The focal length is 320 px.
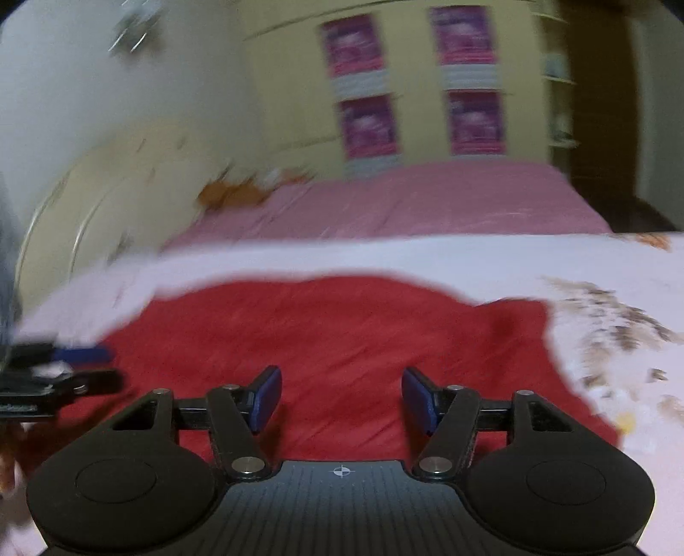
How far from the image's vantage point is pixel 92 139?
0.897 metres

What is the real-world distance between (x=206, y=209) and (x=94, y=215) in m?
0.697

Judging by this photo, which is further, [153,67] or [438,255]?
[153,67]

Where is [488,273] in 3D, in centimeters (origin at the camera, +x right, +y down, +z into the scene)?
(15.3, -2.7, 32.3)

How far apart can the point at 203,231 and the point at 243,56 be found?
57.12 inches

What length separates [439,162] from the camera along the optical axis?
162.7 cm

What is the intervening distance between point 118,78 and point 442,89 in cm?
186.8

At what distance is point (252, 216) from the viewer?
147.4cm

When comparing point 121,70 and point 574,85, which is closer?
point 121,70

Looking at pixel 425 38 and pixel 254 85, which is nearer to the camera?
pixel 425 38

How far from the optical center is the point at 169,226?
1344 mm

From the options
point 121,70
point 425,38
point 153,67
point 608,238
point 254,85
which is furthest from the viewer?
point 254,85

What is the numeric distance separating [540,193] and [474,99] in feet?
3.388

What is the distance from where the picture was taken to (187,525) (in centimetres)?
4.1

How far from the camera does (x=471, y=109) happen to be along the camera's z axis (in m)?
1.727

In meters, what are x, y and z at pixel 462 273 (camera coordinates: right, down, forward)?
(0.125, -0.028, 0.332)

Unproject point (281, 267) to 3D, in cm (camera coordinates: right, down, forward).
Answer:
(-8.1, -3.9, 39.9)

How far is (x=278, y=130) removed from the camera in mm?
2109

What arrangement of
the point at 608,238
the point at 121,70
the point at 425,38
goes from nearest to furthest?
the point at 608,238
the point at 121,70
the point at 425,38

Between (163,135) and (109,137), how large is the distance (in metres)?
0.332

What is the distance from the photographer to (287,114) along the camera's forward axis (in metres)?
2.022

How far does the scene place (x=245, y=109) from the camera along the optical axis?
1.860 meters

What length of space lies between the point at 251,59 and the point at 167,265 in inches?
84.88
